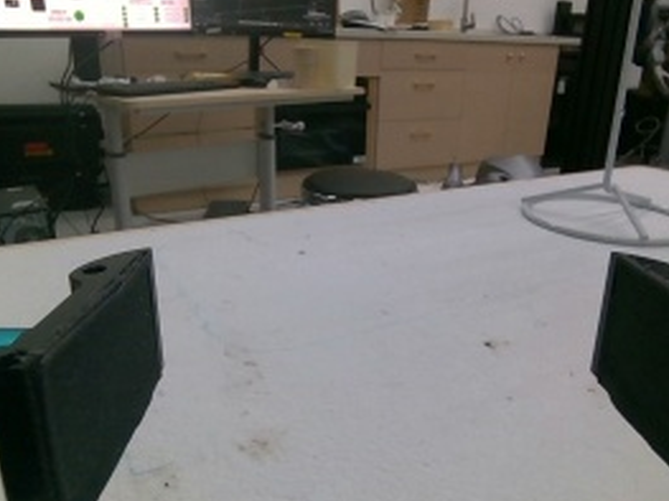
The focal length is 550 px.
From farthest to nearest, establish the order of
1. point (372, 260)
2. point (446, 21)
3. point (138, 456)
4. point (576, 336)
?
point (446, 21) → point (372, 260) → point (576, 336) → point (138, 456)

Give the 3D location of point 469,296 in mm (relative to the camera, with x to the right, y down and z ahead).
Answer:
(76, 26, 314)

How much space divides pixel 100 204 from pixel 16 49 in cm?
83.5

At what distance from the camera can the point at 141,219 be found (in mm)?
2423

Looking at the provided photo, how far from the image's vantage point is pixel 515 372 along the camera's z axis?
0.240m

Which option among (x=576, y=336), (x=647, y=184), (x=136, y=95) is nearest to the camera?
(x=576, y=336)

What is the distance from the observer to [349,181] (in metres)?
1.486

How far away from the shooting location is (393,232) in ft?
1.373

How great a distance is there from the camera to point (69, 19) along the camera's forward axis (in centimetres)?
145.3

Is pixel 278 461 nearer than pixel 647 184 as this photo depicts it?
Yes

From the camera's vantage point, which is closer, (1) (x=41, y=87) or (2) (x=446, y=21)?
(1) (x=41, y=87)

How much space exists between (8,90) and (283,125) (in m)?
1.297

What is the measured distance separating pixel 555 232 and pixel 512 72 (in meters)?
2.829

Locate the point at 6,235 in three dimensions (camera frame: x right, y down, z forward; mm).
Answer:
(-884, -41, 1453)

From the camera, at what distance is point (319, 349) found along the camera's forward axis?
25.4 centimetres

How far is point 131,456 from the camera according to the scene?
184mm

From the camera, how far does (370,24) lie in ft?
9.241

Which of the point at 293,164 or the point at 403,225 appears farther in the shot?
the point at 293,164

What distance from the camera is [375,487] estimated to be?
0.175 meters

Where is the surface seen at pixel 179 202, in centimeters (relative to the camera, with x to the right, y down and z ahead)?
(-72.7, -22.6, 256.0)

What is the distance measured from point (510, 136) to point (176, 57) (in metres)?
1.831

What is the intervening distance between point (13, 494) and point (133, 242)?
338 mm

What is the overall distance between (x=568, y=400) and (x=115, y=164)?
1.617 meters
